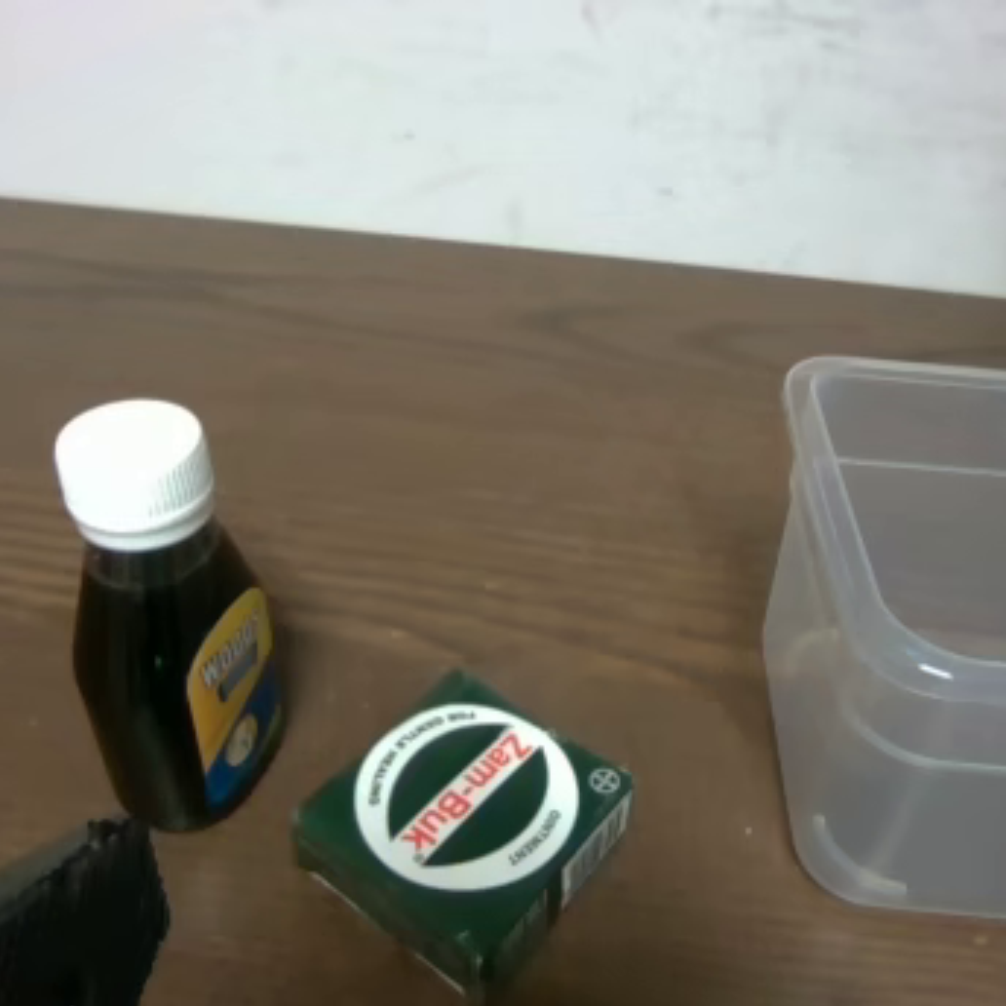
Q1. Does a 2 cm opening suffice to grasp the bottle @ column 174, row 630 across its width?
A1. no

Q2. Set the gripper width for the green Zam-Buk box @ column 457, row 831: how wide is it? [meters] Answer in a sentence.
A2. Edge to edge, the green Zam-Buk box @ column 457, row 831 spans 0.06 m.

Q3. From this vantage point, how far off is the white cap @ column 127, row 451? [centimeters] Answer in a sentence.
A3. The camera sees the white cap @ column 127, row 451 at a depth of 20 cm.

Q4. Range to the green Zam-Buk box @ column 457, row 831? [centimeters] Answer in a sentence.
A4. The green Zam-Buk box @ column 457, row 831 sits 23 cm from the camera.

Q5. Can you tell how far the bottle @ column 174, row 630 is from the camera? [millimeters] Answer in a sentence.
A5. In camera coordinates, the bottle @ column 174, row 630 has a depth of 215 mm.

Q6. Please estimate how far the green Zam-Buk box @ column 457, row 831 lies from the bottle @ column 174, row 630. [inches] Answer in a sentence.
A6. The actual distance between the green Zam-Buk box @ column 457, row 831 and the bottle @ column 174, row 630 is close to 3 in.

